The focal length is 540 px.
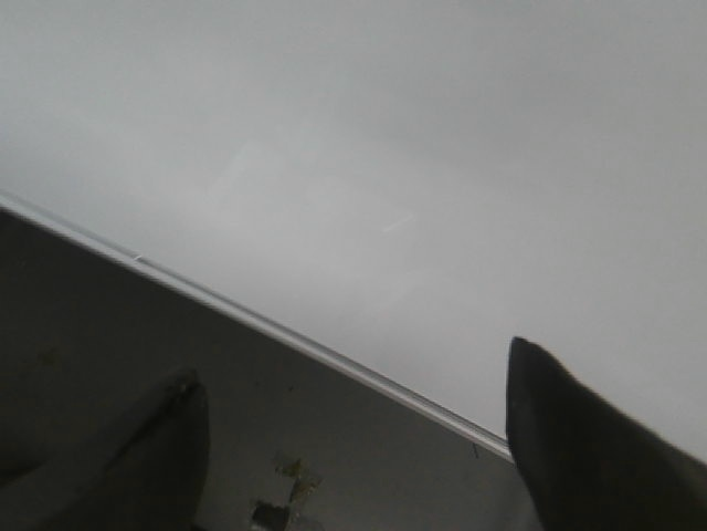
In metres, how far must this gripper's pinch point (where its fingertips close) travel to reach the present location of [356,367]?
0.326

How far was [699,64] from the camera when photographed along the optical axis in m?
0.261

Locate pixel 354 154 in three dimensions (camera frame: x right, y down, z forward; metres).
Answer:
(0.002, -0.062, 0.342)

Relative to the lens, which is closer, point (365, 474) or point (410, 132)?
point (410, 132)

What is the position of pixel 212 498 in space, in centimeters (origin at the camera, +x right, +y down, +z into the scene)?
(-25.8, 46.1, 103.1)

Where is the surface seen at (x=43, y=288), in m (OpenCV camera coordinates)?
(-0.655, 0.075, 1.174)

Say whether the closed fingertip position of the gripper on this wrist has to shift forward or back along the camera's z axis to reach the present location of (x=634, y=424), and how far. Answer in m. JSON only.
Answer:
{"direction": "back", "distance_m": 0.033}

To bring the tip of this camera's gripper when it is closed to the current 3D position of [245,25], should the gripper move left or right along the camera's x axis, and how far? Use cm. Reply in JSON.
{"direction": "left", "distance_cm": 6.4}

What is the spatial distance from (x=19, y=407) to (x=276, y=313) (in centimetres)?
89.0

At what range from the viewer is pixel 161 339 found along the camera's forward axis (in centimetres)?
115.3

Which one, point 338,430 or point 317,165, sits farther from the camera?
point 338,430

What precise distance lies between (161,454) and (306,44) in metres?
0.273

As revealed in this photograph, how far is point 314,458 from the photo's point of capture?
1.082m

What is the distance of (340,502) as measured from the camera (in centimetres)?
105.4

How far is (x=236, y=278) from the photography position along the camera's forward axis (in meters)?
0.433

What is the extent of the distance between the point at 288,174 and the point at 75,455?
0.297 meters

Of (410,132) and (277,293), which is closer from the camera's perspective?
(410,132)

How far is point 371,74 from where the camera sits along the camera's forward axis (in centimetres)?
31.3

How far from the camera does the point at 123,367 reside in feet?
3.678

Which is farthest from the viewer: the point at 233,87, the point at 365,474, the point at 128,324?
the point at 128,324

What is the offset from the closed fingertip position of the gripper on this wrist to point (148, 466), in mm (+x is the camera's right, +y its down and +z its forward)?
(-34, 1, -31)

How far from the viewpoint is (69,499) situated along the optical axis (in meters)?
0.068

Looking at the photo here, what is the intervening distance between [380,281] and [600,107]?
0.578ft

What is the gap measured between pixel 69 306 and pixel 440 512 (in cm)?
87.1

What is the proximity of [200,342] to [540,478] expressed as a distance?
1.123m

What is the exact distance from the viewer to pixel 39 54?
380mm

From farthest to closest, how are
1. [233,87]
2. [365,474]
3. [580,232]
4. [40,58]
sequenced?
[365,474] → [40,58] → [233,87] → [580,232]
